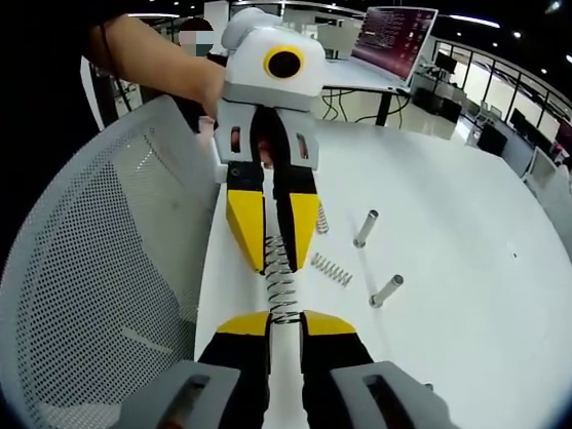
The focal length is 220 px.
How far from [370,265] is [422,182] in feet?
0.865

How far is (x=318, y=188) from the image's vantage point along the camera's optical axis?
35.3 cm

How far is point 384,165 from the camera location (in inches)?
16.48

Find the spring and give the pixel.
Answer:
(280, 274)

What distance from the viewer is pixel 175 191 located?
0.255 m

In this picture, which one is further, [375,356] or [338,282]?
[338,282]

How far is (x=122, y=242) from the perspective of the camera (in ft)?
0.564

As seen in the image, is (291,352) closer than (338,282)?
Yes

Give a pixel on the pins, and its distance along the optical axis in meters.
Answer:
[365, 226], 0.251 meters

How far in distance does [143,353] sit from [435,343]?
0.319 m

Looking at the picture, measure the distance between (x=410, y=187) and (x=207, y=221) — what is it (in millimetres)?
369

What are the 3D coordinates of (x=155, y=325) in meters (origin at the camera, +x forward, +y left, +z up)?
(0.175, 0.135, -0.115)

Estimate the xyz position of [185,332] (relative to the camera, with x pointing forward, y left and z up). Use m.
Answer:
(0.203, 0.114, -0.134)

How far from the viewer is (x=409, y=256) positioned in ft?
0.868

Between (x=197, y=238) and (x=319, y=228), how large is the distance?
0.165m

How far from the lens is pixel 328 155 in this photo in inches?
16.86

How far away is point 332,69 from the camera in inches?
18.66

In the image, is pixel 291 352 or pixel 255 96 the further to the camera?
pixel 291 352

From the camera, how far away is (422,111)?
3.658 meters
